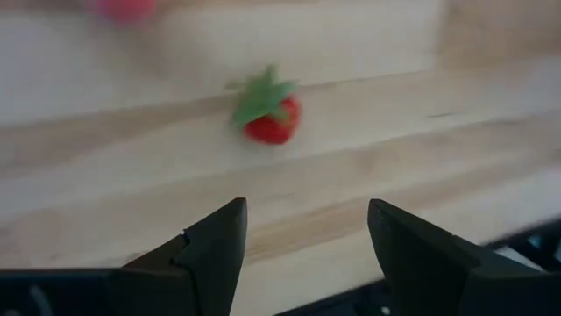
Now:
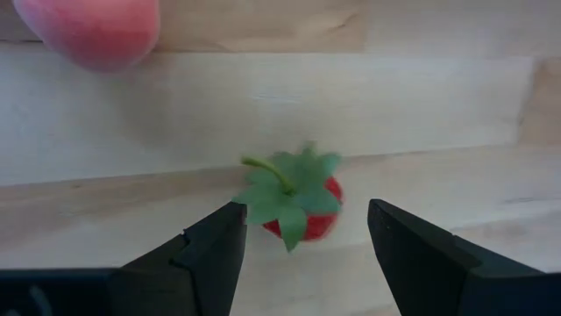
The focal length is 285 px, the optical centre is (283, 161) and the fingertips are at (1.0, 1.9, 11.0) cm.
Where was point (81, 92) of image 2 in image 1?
[104, 41]
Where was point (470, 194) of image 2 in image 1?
[401, 111]
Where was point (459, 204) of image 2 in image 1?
[394, 120]
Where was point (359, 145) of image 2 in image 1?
[313, 75]
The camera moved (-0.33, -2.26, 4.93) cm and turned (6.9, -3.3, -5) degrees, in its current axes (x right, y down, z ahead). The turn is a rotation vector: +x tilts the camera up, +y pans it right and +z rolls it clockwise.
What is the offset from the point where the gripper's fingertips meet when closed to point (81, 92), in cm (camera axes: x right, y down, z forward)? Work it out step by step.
Match in image 1: (104, 41)
Lens distortion: small
With the camera's turn undone = (104, 41) rotated by (-6.9, 3.3, 5) degrees = (142, 70)
Shift in x = 142 - 81 = 61 px
Pixels from centre = 142 - 283 = -141 px
Depth = (focal length × move right - pixels from centre × move ahead) / shift = (285 × (-0.33) - (-141) × 4.93) / 61 = (-94.05 - (-695.13)) / 61 = 601.08 / 61 = 9.9 cm
Right of the camera = (x - centre x) × depth / focal length = (81 - 283) × 9.9 / 285 = -7.0 cm
Down from the camera = (y - centre y) × depth / focal length = (92 - 161) × 9.9 / 285 = -2.4 cm
Offset = (right, down, depth) - fingertips = (-7.0, -2.4, 9.9) - (1.0, 1.9, 11.0) = (-8.0, -4.3, -1.1) cm
Between the fingers? no
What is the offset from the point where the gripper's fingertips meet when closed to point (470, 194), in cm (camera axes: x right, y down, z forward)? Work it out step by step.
Match in image 1: (401, 111)
Lens distortion: small
With the camera's turn undone = (401, 111) rotated by (-6.9, 3.3, 5) degrees = (422, 156)
Shift in x = 422 - 470 = -48 px
Pixels from centre = 422 - 283 = 139 px
Depth = (focal length × move right - pixels from centre × move ahead) / shift = (285 × (-0.33) - 139 × 4.93) / (-48) = (-94.05 - 685.27) / (-48) = -779.32 / (-48) = 16.2 cm
Right of the camera ≈ 10.8 cm
Down from the camera ≈ 1.9 cm
Offset = (right, down, depth) - fingertips = (10.8, 1.9, 16.2) - (1.0, 1.9, 11.0) = (9.8, 0.0, 5.2) cm
Between the fingers? no
